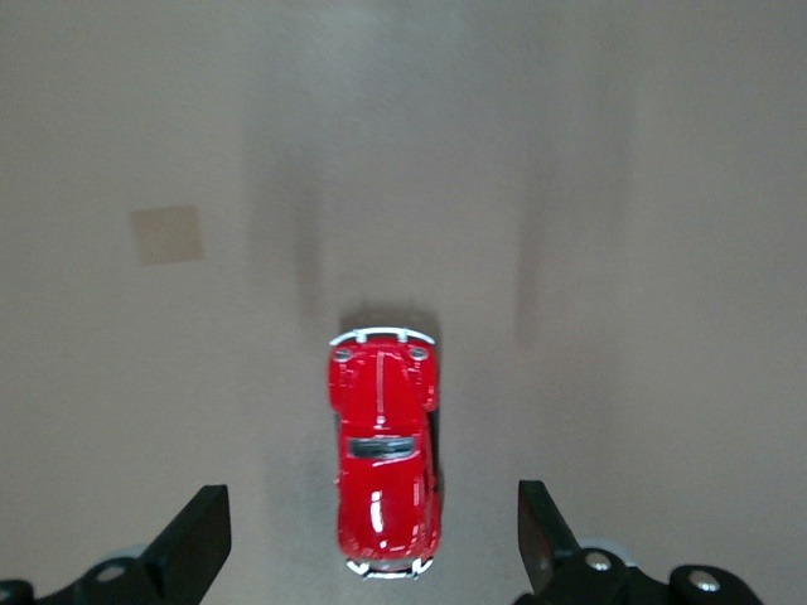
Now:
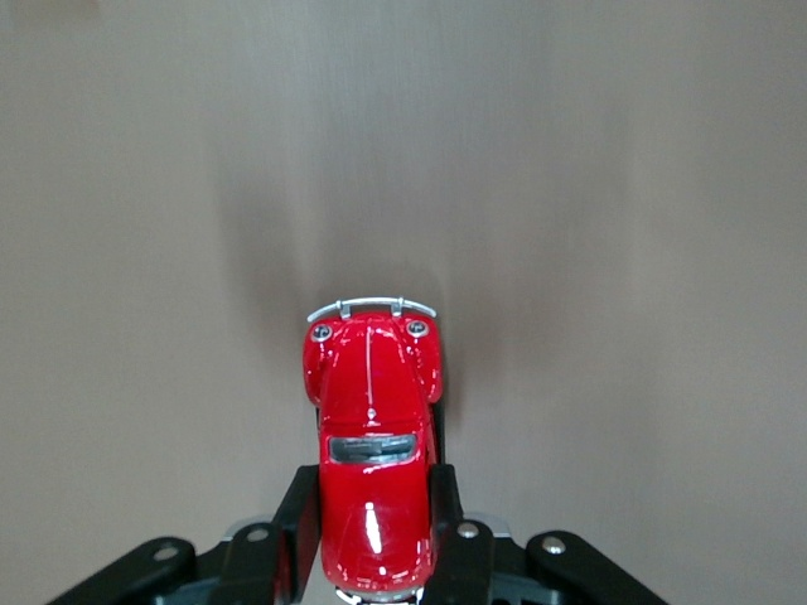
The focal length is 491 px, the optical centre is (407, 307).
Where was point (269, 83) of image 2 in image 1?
[329, 323]
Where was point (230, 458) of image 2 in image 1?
[277, 583]
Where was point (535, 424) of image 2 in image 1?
[508, 573]
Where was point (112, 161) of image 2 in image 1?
[206, 368]
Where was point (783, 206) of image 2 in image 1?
[699, 434]
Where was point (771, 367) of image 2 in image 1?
[685, 545]
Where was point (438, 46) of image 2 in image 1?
[456, 308]
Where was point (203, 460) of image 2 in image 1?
[256, 583]
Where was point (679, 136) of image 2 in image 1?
[627, 382]
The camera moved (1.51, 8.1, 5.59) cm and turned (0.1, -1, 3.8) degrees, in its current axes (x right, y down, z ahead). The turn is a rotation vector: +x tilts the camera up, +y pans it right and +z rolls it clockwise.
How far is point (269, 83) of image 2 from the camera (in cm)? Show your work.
Match in image 1: (329, 323)
Lens distortion: small
Without the rotation = (329, 323) rotated by (-0.1, 1, -3.8) degrees = (339, 329)
Shift in y = 329 − 83 = 246 px
Pixels from centre = 329 − 307 = 22 px
Depth = (focal length × move down − pixels from centre × move ahead) / shift = (491 × 8.1 − 22 × 5.59) / 246 = (3977.1 − 122.98) / 246 = 3854.12 / 246 = 15.7 cm
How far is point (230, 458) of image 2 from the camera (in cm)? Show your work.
Match in image 1: (277, 583)
Lens distortion: small
Without the rotation = (277, 583) rotated by (-0.1, 1, -3.8) degrees = (305, 591)
Shift in y = 591 − 458 = 133 px
Pixels from centre = 591 − 307 = 284 px
Depth = (focal length × move down − pixels from centre × move ahead) / shift = (491 × 8.1 − 284 × 5.59) / 133 = (3977.1 − 1587.56) / 133 = 2389.54 / 133 = 18.0 cm
